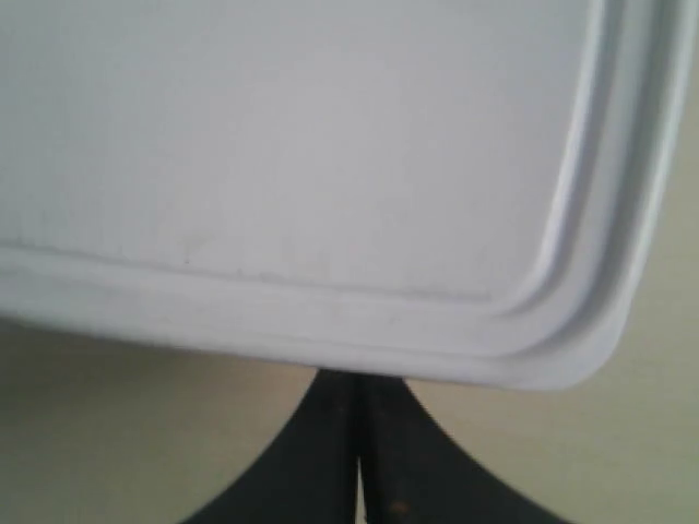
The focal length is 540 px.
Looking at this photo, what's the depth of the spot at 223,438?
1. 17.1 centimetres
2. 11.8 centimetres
1
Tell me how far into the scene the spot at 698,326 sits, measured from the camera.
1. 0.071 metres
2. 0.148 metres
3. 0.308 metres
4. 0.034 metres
2
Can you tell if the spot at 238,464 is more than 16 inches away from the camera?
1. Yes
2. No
2
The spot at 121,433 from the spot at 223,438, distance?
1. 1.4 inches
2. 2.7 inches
1
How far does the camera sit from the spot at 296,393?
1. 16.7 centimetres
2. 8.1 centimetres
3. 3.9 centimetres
1
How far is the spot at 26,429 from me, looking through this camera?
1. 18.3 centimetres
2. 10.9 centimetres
1
